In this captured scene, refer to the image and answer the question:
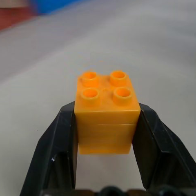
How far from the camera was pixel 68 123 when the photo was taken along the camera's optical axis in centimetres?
6.9

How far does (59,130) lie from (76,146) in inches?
0.57

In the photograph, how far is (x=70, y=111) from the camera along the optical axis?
0.250 ft

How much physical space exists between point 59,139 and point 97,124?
0.023 m

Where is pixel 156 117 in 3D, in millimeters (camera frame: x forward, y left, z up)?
(74, -27, -9)

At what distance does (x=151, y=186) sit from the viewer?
0.231 feet

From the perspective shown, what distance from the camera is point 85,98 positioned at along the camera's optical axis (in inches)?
2.99

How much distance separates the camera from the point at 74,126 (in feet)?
0.247

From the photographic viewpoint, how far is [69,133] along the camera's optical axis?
6.4cm

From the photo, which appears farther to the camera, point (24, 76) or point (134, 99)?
point (24, 76)

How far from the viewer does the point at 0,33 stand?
0.330 m

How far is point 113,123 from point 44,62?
18.8 cm

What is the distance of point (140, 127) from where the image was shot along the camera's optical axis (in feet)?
0.253

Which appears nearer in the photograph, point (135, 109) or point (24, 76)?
point (135, 109)

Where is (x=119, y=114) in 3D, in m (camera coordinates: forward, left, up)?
(0.077, -0.010, -0.008)

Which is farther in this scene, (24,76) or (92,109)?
(24,76)

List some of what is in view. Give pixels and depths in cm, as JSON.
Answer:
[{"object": "studded cube", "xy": [107, 111], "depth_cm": 7.5}]

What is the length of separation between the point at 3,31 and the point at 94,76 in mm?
336
